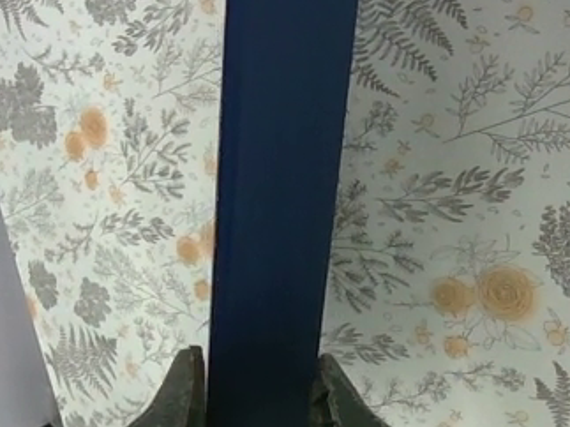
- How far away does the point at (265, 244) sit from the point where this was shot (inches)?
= 5.0
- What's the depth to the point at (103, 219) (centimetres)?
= 71.5
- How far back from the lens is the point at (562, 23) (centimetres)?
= 41.3
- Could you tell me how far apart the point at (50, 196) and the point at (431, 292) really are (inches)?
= 18.0
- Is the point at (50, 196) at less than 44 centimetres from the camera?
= No.
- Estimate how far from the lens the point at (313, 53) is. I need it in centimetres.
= 11.8
